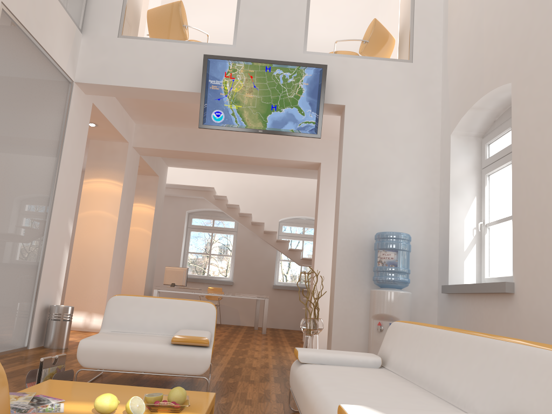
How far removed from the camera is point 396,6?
19.1ft

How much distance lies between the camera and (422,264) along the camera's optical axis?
5.24 meters

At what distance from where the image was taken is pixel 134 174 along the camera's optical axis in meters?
8.19

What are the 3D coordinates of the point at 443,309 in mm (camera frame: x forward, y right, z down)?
(4984, 1745, 1065)

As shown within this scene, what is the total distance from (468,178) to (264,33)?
9.44ft

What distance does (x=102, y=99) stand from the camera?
6.45 meters

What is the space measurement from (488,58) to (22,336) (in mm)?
5286

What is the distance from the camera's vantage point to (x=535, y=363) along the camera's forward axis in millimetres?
1591

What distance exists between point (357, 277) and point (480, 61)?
97.9 inches

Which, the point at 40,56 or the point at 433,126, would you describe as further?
the point at 433,126

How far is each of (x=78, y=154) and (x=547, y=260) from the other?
508cm

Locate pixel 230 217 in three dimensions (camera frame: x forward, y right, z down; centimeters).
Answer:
(1128, -106, 25)

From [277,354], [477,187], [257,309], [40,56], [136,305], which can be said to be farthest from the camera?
[257,309]

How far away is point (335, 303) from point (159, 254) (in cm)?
728

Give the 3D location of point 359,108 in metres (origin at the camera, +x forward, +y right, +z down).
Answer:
(5.55, 0.97, -1.14)

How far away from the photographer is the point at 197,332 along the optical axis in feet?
12.0

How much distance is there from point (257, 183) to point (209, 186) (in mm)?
1195

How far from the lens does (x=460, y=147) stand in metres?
5.17

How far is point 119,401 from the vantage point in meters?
2.46

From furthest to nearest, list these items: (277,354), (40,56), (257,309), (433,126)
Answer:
(257,309), (277,354), (433,126), (40,56)

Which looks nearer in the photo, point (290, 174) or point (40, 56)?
point (40, 56)

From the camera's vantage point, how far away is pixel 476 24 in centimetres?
473

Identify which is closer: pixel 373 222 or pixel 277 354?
pixel 373 222
